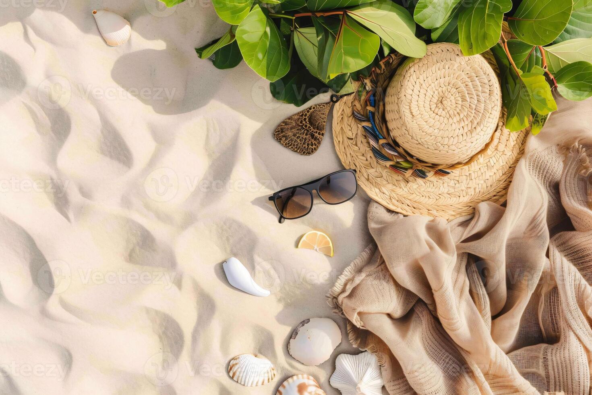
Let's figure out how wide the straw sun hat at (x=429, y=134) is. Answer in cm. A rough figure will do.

32 centimetres

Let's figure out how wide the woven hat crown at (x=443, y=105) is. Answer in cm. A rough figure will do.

18 centimetres

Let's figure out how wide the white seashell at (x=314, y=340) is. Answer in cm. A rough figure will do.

10 centimetres

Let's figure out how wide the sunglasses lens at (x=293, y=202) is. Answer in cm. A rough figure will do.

5 centimetres

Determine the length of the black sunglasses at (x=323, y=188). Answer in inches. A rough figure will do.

6 inches

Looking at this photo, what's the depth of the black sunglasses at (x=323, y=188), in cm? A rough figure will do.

81 centimetres

